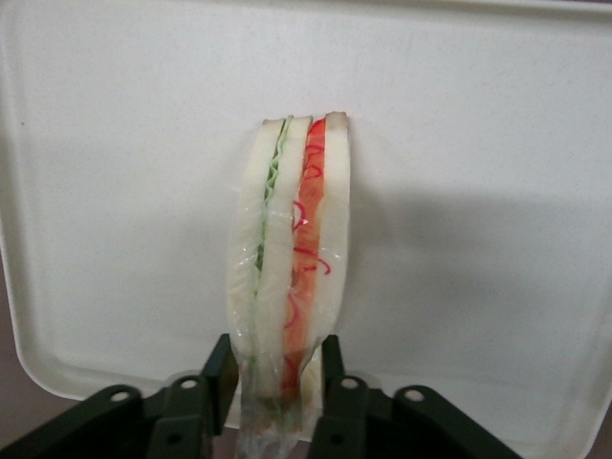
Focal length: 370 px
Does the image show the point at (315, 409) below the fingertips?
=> yes
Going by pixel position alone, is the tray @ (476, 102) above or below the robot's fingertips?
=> above
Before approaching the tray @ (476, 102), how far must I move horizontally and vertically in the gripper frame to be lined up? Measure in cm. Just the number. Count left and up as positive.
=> [-9.9, 11.4]
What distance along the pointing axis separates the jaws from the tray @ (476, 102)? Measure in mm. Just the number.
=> 45
